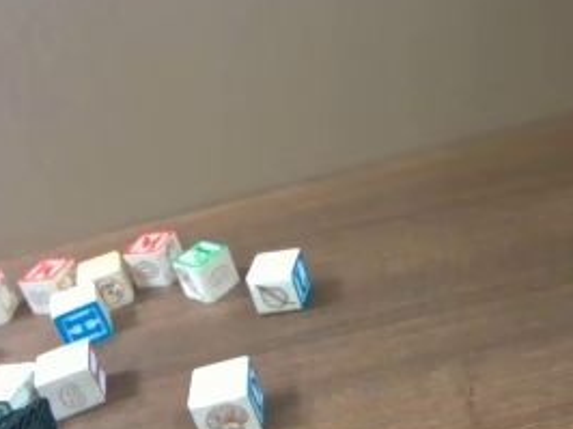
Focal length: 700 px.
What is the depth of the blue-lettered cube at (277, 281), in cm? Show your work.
Real size ~ 3.8 cm
Edge pixels: (249, 286), (309, 277)
Size in pixels = sqrt((309 - 249)**2 + (286 - 277)**2) = 61 px
Depth = focal length * real size / size in pixels = 700 * 3.8 / 61 = 43.6 cm
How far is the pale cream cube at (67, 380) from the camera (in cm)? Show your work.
Real size ~ 3.6 cm
Edge pixels: (37, 392), (99, 368)
Size in pixels = sqrt((99 - 37)**2 + (392 - 368)**2) = 66 px
Depth = focal length * real size / size in pixels = 700 * 3.6 / 66 = 38.2 cm
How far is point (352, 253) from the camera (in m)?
0.502
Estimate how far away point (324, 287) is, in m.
0.471
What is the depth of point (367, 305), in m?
0.443
